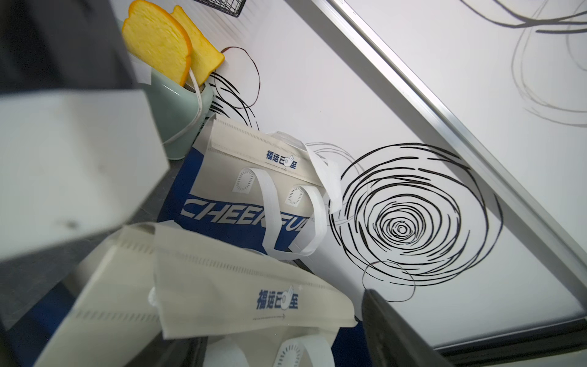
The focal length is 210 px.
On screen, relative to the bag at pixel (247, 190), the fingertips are lower.
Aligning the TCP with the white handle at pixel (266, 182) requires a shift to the left.
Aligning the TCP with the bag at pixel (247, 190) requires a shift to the left.
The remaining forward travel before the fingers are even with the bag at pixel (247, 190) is 16.8 centimeters.
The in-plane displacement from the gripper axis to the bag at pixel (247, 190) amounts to 5.3 centimeters to the left and 3.8 centimeters down.
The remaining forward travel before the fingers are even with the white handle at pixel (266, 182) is 15.0 centimeters.
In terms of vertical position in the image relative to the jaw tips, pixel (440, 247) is further up.
